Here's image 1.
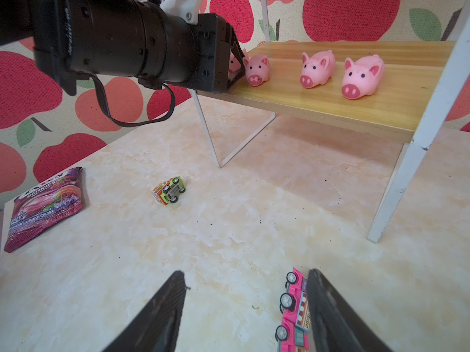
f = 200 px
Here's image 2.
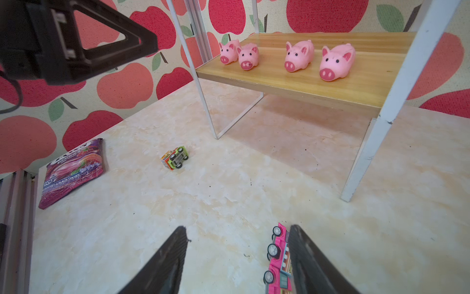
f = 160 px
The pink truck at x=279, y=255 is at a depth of 20.1 centimetres.
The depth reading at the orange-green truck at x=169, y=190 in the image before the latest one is 36.6 centimetres.
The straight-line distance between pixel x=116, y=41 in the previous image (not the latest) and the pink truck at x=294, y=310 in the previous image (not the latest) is 25.8 centimetres.
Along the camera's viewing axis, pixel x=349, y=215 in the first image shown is 28.3 centimetres out.
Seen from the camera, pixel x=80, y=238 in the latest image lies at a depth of 29.6 centimetres.
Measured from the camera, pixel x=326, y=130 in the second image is 36.4 centimetres away.
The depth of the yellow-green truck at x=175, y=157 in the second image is 36.0 centimetres.
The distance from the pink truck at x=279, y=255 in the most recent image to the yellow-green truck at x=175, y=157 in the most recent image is 26.3 centimetres.
